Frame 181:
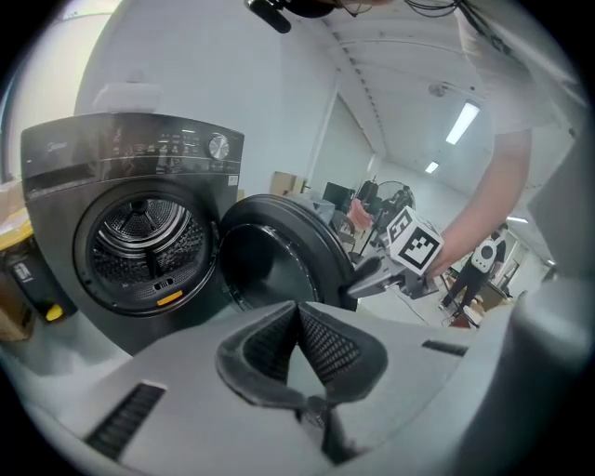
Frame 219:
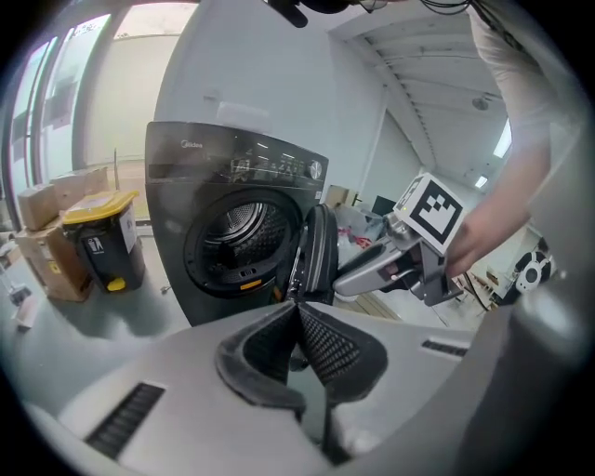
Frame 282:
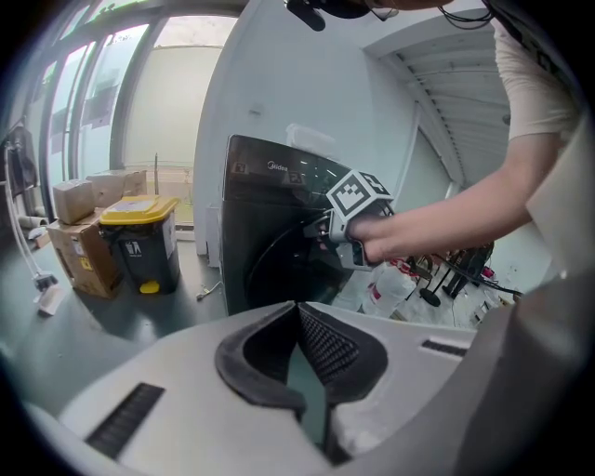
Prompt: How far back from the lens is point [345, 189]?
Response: about 21 centimeters

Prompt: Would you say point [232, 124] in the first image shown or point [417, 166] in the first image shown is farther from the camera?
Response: point [417, 166] in the first image shown

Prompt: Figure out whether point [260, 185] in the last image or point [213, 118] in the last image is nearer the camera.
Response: point [260, 185] in the last image

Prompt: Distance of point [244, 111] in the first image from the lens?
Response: about 90 centimeters

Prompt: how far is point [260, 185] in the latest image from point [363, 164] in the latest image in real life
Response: about 149 centimeters

